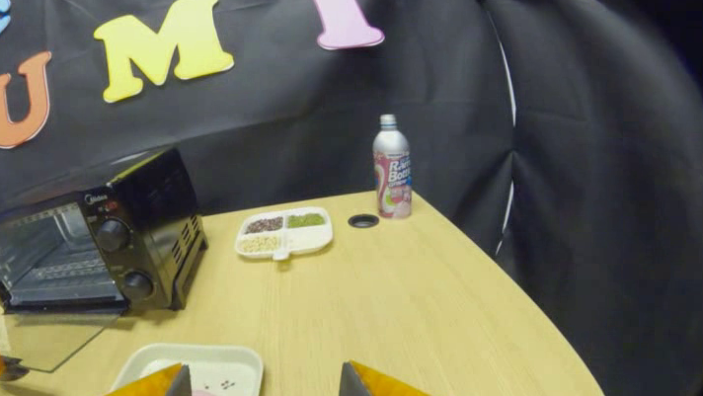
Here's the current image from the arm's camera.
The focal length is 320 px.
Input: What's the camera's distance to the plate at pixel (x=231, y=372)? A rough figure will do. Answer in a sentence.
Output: The photo places the plate at pixel (x=231, y=372) at a depth of 237 millimetres.
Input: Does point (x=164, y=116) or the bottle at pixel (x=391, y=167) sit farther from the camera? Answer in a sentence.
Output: Of point (x=164, y=116) and the bottle at pixel (x=391, y=167), the more distant from the viewpoint is point (x=164, y=116).
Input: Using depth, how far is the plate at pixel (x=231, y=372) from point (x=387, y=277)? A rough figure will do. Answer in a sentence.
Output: In the real scene, the plate at pixel (x=231, y=372) and point (x=387, y=277) are separated by 237 millimetres, point to point.
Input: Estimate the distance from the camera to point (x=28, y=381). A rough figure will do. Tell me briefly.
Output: The depth of point (x=28, y=381) is 157 millimetres.
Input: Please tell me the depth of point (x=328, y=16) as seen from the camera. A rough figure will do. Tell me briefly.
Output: Point (x=328, y=16) is at a depth of 677 millimetres.
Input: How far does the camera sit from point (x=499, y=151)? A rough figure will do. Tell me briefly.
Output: In camera coordinates, point (x=499, y=151) has a depth of 874 millimetres.
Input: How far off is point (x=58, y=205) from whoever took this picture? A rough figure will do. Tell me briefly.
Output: In camera coordinates, point (x=58, y=205) has a depth of 241 millimetres.
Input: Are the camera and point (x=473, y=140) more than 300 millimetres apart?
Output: Yes.
